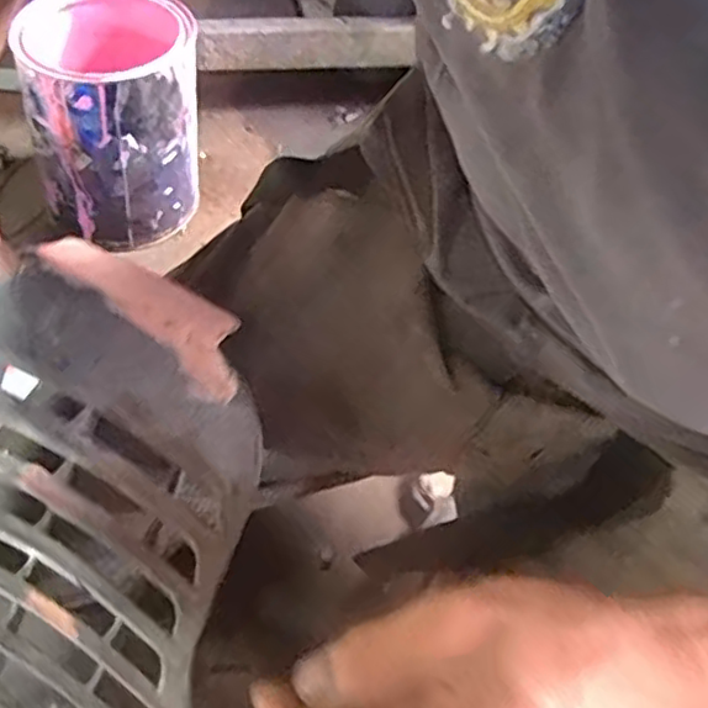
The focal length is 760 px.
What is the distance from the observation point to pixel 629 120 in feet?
0.713

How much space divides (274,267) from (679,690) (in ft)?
0.879

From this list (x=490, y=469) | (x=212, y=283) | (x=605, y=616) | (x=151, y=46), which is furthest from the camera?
(x=151, y=46)

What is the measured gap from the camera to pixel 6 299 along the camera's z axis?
1.142 feet

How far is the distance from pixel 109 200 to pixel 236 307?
0.339m

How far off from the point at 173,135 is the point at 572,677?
57.0cm

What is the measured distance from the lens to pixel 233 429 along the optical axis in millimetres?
324

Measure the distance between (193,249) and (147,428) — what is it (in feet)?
1.525

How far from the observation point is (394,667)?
25.5 centimetres

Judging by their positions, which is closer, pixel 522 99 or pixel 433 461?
pixel 522 99

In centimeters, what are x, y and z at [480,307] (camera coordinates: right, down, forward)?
(5.6, -2.2, 35.9)

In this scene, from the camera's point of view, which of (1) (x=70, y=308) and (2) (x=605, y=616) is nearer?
(2) (x=605, y=616)

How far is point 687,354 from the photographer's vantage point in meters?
0.260

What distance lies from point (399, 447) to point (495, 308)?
0.335 feet

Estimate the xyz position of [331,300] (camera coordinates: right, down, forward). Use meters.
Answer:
(-0.014, -0.030, 0.413)

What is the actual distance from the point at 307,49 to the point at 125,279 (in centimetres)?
59.3

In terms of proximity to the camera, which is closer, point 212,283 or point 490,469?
point 490,469

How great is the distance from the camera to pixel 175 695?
1.152ft

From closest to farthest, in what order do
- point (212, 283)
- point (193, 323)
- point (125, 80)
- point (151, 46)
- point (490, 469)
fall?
point (193, 323), point (490, 469), point (212, 283), point (125, 80), point (151, 46)

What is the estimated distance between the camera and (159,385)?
335 millimetres

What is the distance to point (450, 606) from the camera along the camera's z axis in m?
0.260

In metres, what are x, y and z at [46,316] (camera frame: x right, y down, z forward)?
(-0.148, -0.018, 0.346)

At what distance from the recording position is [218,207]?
2.624 feet
